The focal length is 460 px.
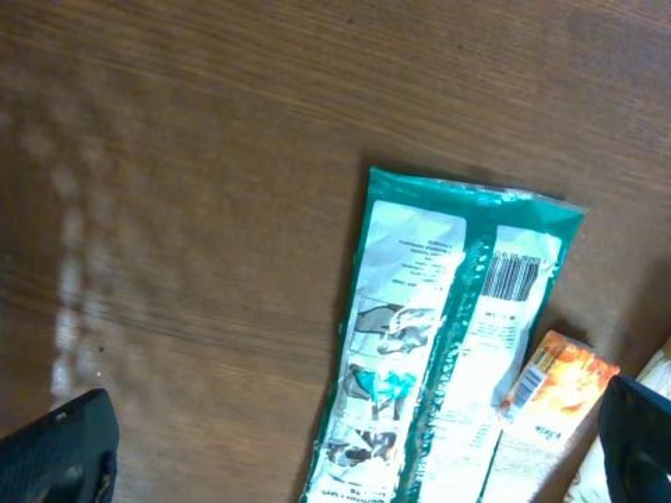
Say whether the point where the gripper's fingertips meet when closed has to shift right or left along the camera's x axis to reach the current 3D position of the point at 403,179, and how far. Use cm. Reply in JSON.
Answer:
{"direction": "right", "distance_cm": 3.9}

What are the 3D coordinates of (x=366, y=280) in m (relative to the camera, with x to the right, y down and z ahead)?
(0.020, 0.018, 0.285)

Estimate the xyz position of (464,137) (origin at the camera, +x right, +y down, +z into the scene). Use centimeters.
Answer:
(8.1, -7.1, 28.2)

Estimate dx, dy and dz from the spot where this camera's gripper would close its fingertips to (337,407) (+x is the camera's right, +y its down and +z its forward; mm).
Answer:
(0, 73, 216)

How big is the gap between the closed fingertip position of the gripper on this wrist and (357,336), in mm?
200

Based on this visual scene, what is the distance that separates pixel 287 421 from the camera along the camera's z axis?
33.0 centimetres

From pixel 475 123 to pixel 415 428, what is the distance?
0.210 meters

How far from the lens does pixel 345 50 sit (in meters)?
0.269

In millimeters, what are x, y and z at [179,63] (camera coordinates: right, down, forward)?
(-92, -111, 269)

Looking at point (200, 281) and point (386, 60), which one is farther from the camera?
point (200, 281)

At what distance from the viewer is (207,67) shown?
270mm

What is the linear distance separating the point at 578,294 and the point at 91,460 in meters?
0.308

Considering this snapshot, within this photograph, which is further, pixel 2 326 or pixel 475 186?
pixel 2 326

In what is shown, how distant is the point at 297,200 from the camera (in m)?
0.290

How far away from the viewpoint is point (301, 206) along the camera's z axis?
0.291m

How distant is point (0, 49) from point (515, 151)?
313mm

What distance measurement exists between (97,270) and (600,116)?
337 mm

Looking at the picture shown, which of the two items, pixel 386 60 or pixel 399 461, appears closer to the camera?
pixel 386 60

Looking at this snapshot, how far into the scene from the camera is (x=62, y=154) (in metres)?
0.281

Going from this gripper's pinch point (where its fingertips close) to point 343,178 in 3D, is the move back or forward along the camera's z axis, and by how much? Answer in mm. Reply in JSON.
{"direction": "forward", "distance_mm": 192}

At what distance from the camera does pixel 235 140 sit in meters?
0.280

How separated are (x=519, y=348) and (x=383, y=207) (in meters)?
0.137

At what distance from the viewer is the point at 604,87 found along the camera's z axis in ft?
0.902

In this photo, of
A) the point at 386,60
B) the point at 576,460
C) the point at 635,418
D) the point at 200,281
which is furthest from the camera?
the point at 576,460

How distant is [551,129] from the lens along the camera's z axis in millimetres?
281

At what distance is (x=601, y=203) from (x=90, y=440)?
1.019ft

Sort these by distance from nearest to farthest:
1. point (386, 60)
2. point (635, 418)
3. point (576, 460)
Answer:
point (635, 418)
point (386, 60)
point (576, 460)
